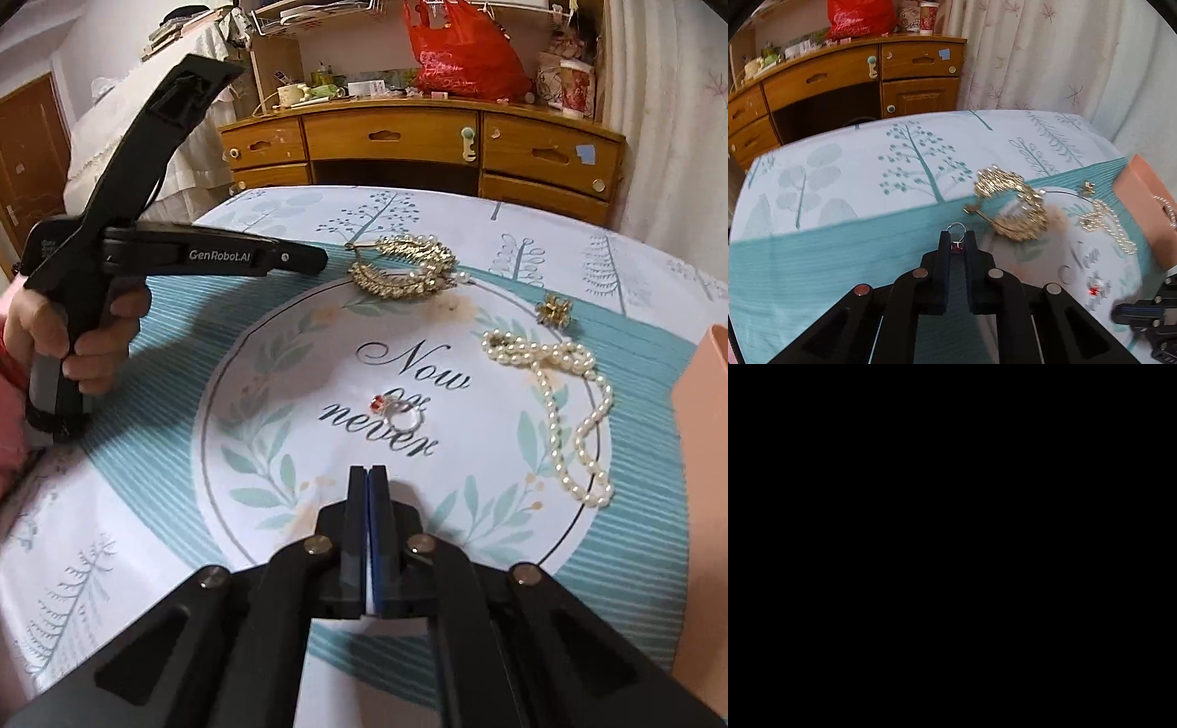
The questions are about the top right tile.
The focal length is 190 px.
Which of the point at x=988, y=333 or the point at x=961, y=210 is the shorter distance from the camera? -> point at x=988, y=333
Find the depth of the pink stone seen at x=957, y=241. In cm, please. -> 13.3
what depth is the point at x=809, y=169 at
In cm, please. -> 15.8
